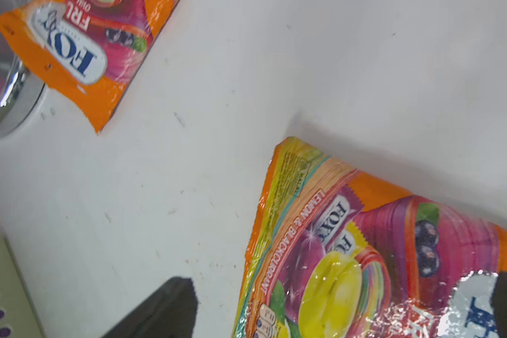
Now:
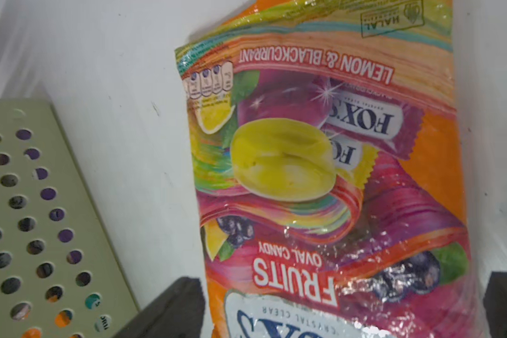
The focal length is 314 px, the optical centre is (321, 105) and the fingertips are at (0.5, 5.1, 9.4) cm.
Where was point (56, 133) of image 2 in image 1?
[8, 260]
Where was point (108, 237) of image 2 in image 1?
out of view
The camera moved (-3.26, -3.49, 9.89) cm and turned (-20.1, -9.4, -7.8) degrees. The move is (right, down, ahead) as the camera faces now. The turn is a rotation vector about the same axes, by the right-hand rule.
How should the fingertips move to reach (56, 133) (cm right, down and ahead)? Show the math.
In image 1: (8, 260)
Lens distortion: small
Corrected for the turn = (8, 260) rotated by (20.1, 9.4, 7.8) degrees = (107, 97)
Disparity in x = 107 − 56 = 51 px
Pixels from centre = 107 − 321 = -214 px
Depth = (focal length × move right − pixels from centre × move ahead) ÷ disparity = (314 × (-3.26) − (-214) × 9.89) ÷ 51 = (-1023.64 − (-2116.46)) ÷ 51 = 1092.82 ÷ 51 = 21.4 cm
Right of the camera ≈ -18.2 cm
Down from the camera ≈ 1.8 cm
From the fingertips = (right, down, depth) − fingertips = (-18.2, 1.8, 21.4) − (0.5, 5.1, 9.4) = (-18.7, -3.3, 12.0) cm
Would the fingertips close on that exact spot? no
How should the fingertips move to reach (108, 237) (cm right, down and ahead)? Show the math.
In image 1: out of view, so can't triangulate
Depth by eye ≈ 22.2 cm
Right of the camera ≈ -15.2 cm
Down from the camera ≈ 8.8 cm
From the fingertips = (right, down, depth) − fingertips = (-15.2, 8.8, 22.2) − (0.5, 5.1, 9.4) = (-15.7, 3.7, 12.8) cm
Would the fingertips close on that exact spot? no
